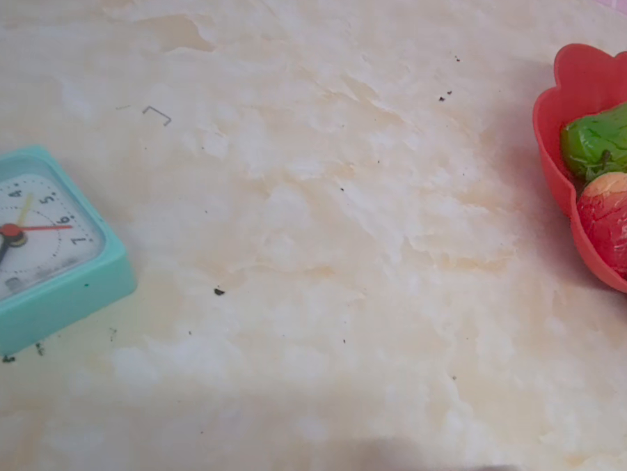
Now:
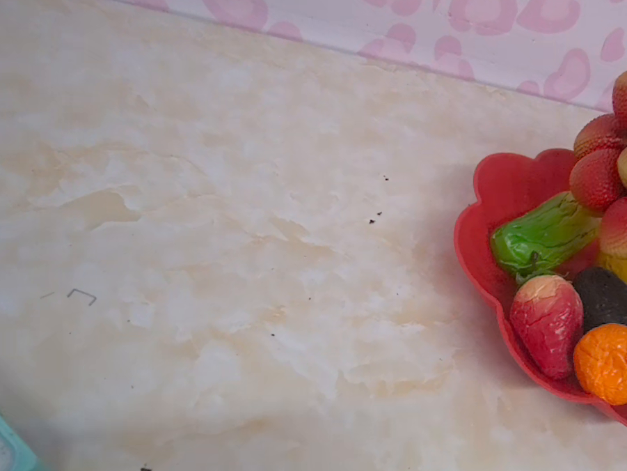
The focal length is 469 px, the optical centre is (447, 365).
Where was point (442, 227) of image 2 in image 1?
[511, 117]
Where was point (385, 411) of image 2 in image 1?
[447, 282]
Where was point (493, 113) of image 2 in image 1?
[565, 15]
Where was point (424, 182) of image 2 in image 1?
[495, 70]
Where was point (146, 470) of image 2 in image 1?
[219, 292]
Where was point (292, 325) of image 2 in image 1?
[361, 184]
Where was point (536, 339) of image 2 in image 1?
[600, 235]
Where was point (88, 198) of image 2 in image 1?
[162, 20]
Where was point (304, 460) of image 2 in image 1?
[369, 311]
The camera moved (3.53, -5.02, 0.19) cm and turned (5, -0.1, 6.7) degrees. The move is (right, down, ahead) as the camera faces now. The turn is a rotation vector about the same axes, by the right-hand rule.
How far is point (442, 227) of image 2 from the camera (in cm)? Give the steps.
In image 1: (511, 117)
Lens distortion: small, but non-square pixels can throw off triangulation
Estimated depth ≈ 39.3 cm
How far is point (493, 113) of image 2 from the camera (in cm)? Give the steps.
In image 1: (565, 15)
Lens distortion: small, but non-square pixels can throw off triangulation
Estimated depth ≈ 50.1 cm
